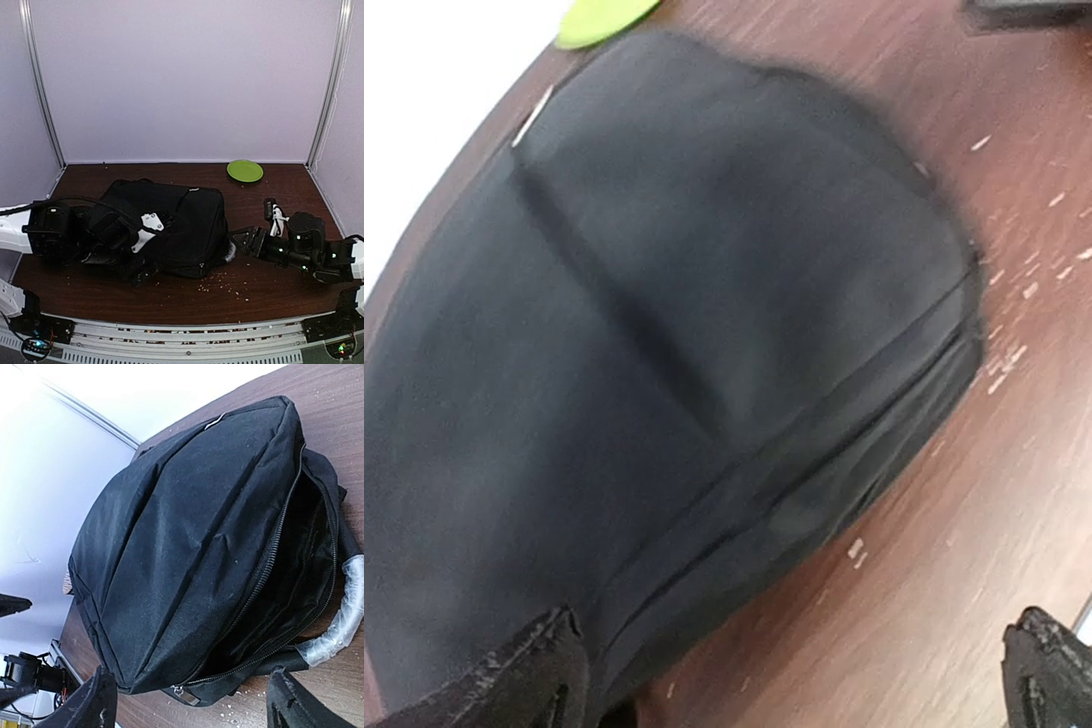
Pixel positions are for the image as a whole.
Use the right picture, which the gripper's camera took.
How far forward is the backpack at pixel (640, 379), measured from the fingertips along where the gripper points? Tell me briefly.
Roughly 11 cm.
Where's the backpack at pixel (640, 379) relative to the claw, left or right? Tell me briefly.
Left.
